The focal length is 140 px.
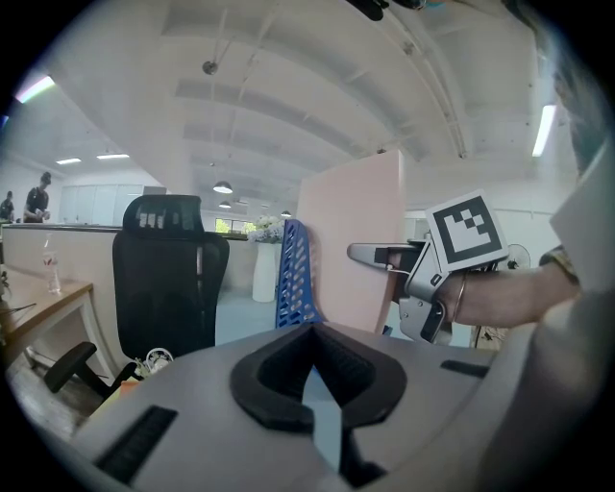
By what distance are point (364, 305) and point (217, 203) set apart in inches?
256.63

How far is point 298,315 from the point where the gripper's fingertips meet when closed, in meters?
0.20

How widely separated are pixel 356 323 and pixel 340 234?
0.475 ft

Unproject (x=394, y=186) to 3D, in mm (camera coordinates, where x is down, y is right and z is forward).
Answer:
(-90, 122, 184)

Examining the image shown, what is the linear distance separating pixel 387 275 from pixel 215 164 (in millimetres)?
5209

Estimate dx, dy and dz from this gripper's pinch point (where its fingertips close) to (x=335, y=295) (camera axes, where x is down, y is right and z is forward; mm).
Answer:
(24, 35, 121)

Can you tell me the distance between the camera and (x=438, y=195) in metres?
2.72

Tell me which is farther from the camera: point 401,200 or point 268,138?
point 268,138

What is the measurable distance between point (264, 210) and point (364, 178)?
6.22 meters

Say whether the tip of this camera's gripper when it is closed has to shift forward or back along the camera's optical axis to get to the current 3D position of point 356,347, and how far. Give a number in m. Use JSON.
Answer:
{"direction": "back", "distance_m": 0.041}

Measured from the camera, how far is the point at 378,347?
6.7 cm

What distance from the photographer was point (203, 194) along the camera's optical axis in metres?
4.70

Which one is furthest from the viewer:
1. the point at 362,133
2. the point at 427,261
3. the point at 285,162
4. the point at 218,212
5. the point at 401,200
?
the point at 218,212

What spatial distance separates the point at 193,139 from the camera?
99.59 inches

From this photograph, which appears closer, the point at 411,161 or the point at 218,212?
the point at 411,161

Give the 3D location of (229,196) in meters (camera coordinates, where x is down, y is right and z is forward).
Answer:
(-2.091, -3.220, 5.175)

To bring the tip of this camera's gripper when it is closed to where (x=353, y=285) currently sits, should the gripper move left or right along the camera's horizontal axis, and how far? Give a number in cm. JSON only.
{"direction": "right", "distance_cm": 5.6}

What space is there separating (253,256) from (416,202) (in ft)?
13.66

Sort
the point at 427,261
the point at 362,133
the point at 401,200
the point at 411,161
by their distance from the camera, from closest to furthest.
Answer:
the point at 427,261 < the point at 401,200 < the point at 362,133 < the point at 411,161

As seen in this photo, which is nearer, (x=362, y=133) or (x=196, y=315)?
(x=196, y=315)

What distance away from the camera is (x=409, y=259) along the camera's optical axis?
0.14m

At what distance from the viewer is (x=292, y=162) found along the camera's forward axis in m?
3.94

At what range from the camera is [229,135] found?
2.72 meters

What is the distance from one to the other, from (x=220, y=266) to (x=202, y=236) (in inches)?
4.97

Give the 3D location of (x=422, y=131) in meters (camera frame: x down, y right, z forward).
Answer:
(-2.440, 2.323, 2.048)

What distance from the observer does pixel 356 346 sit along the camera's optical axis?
7.1cm

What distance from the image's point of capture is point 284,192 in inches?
221.11
